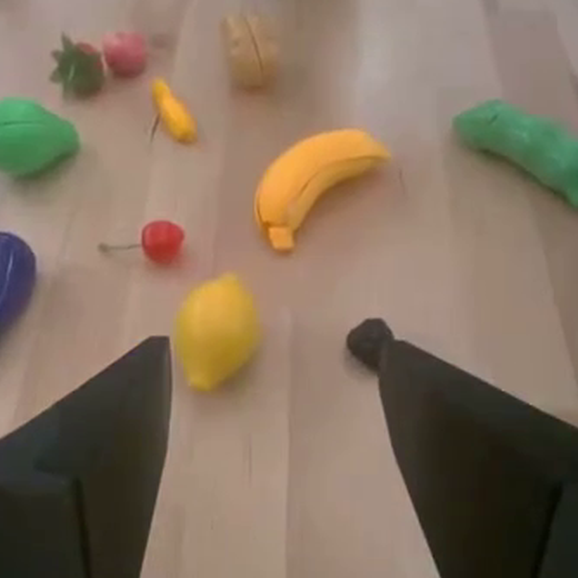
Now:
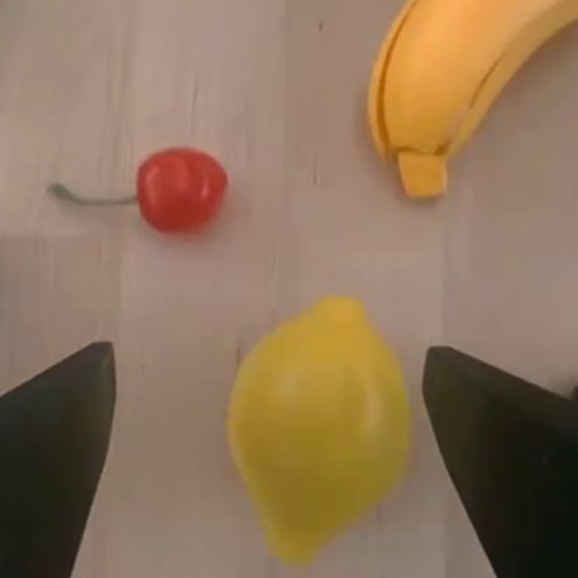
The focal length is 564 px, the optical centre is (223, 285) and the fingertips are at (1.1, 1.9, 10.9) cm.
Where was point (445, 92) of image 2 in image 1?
[283, 196]
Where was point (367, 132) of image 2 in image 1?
[257, 223]
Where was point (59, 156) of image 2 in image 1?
[104, 233]
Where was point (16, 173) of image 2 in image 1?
[81, 241]
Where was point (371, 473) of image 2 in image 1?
[236, 342]
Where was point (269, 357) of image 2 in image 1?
[192, 298]
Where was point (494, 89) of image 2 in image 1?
[309, 197]
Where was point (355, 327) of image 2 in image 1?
[234, 285]
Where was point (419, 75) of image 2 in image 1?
[271, 187]
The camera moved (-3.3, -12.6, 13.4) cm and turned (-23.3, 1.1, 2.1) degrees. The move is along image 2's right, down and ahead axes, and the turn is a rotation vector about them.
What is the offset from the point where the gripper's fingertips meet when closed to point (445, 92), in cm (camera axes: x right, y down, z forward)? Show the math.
Match in image 1: (283, 196)
Lens distortion: small
Without the rotation = (283, 196) rotated by (23.3, -1.1, -2.1) degrees = (273, -73)
Disparity in x = 273 − 445 = -172 px
Pixels from centre = 273 − 223 = 50 px
Depth = (focal length × move right − pixels from centre × move ahead) / disparity = (564 × (-3.3) − 50 × 13.4) / (-172) = (-1861.2 − 670) / (-172) = -2531.2 / (-172) = 14.7 cm
Right of the camera = (x − centre x) × depth / focal length = (445 − 223) × 14.7 / 564 = 5.8 cm
Down from the camera = (y − centre y) × depth / focal length = (92 − 285) × 14.7 / 564 = -5.0 cm
From the fingertips = (right, down, depth) − fingertips = (5.8, -5.0, 14.7) − (1.1, 1.9, 10.9) = (4.7, -6.9, 3.8) cm
Between the fingers? no
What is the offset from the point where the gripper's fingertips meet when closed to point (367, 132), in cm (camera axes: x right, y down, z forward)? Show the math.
Match in image 1: (257, 223)
Lens distortion: small
Without the rotation = (257, 223) rotated by (23.3, -1.1, -2.1) degrees = (243, -36)
Disparity in y = -36 − 132 = -168 px
Pixels from centre = -36 − 285 = -321 px
Depth = (focal length × move down − pixels from centre × move ahead) / disparity = (564 × (-12.6) − (-321) × 13.4) / (-168) = (-7106.4 − (-4301.4)) / (-168) = -2805 / (-168) = 16.7 cm
Right of the camera = (x − centre x) × depth / focal length = (367 − 223) × 16.7 / 564 = 4.3 cm
Down from the camera = (y − centre y) × depth / focal length = (132 − 285) × 16.7 / 564 = -4.5 cm
From the fingertips = (right, down, depth) − fingertips = (4.3, -4.5, 16.7) − (1.1, 1.9, 10.9) = (3.2, -6.4, 5.8) cm
Between the fingers? no
